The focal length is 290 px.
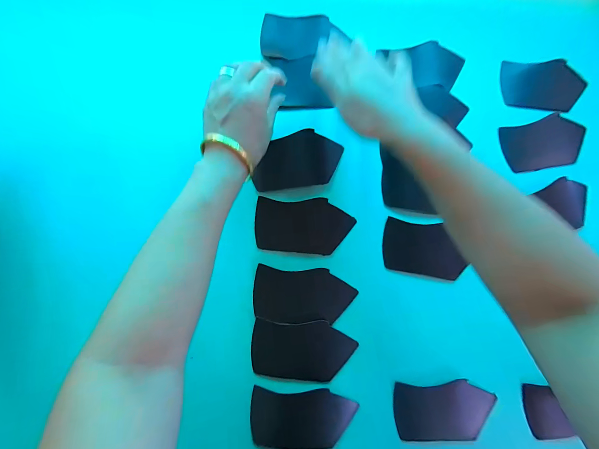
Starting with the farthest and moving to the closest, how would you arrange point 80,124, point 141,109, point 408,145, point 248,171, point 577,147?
point 141,109
point 80,124
point 577,147
point 248,171
point 408,145

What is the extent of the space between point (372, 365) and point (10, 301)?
55.8 centimetres

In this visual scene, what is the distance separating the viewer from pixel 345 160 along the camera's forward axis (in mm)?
403

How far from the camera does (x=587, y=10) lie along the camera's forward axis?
0.492 meters

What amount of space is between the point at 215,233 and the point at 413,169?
0.665 feet

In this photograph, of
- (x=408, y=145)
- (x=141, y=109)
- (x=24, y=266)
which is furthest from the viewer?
(x=141, y=109)

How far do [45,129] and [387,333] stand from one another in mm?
638

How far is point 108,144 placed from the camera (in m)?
0.581

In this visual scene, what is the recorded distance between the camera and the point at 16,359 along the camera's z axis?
1.494 ft

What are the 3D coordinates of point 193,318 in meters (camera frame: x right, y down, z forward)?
(-0.095, 0.084, 0.260)

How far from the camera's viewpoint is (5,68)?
45.7cm

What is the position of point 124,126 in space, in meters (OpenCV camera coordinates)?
(-0.363, -0.204, 0.599)

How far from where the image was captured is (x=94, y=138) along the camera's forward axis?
0.568m

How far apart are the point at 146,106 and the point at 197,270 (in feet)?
1.711

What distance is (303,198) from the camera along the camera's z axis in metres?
0.385

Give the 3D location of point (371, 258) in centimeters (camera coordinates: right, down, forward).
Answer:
(9.7, 4.6, 39.1)

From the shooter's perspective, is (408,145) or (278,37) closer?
(408,145)

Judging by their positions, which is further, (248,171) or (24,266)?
(24,266)

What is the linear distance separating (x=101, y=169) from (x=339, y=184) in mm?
493

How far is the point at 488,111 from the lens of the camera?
0.449 m

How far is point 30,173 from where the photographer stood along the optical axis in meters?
0.486

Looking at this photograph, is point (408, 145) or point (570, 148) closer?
point (408, 145)

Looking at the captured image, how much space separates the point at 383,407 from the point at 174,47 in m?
0.763
